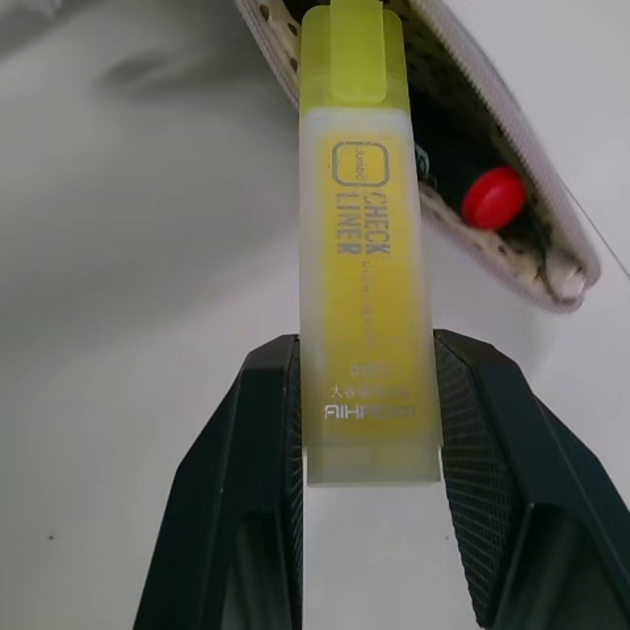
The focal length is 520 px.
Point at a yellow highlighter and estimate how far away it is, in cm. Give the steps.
Location: (365, 251)
Endpoints: (300, 243), (420, 241)
Size in the image = sqrt((420 - 300)^2 + (243 - 241)^2) = 120 px
True size: about 2.3 cm
Distance = focal length * true size / size in the image = 520 * 2.3 / 120 = 10.0 cm
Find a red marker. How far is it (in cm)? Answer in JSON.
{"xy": [494, 197], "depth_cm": 13.8}
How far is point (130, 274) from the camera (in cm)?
18.1
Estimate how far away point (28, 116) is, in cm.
18.2
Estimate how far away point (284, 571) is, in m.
0.062
